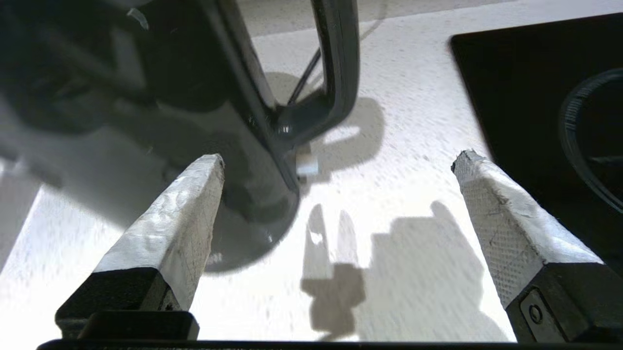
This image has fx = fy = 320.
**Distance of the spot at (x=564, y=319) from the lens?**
It's about 0.069 metres away.

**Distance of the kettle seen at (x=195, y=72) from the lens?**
It's about 0.135 metres away.

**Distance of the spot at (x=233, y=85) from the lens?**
It's about 0.155 metres away.

